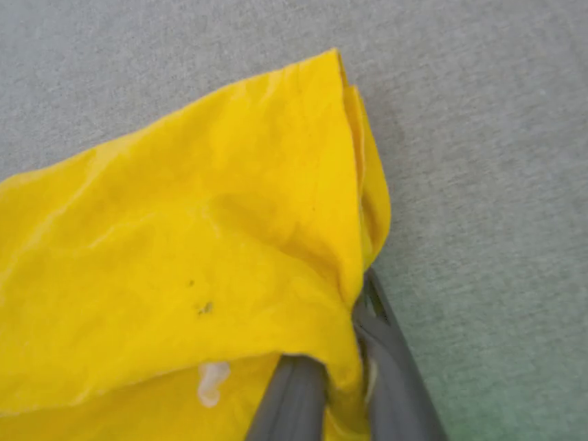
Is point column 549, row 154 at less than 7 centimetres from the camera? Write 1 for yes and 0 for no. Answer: 0
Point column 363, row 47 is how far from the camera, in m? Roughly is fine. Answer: 0.12
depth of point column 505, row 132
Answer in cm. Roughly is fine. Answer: 10
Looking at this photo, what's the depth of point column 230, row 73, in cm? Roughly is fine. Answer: 14
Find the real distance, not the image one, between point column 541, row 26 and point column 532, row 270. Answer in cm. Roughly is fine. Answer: 8
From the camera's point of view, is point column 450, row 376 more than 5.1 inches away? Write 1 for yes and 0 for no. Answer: 0
